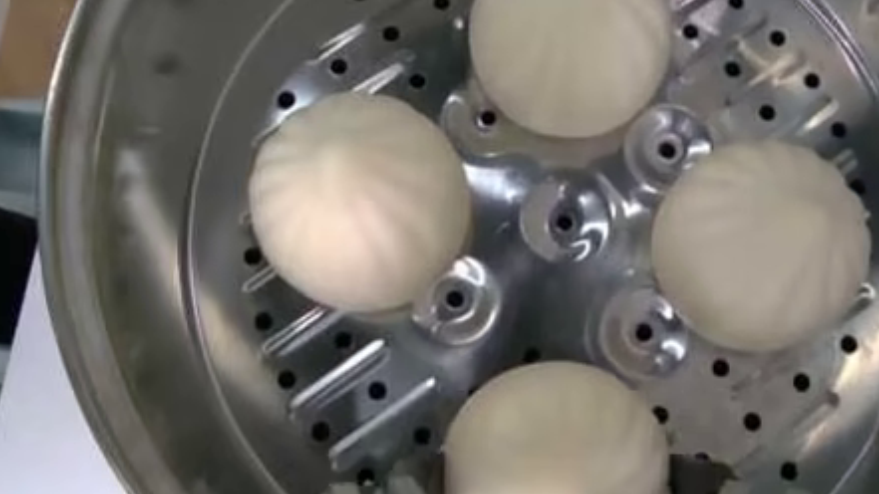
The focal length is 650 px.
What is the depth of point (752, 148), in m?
0.225
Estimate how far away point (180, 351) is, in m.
0.218
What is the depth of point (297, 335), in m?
0.245
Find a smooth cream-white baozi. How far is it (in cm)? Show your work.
Location: (357, 180)
Opposite edges: (282, 124), (435, 278)
Span in pixels = √((435 - 282)² + (278 - 124)²) = 217 px
True span ≈ 7.2 cm
Distance = focal length × true span / span in pixels = 650 × 7.2 / 217 = 21.6 cm
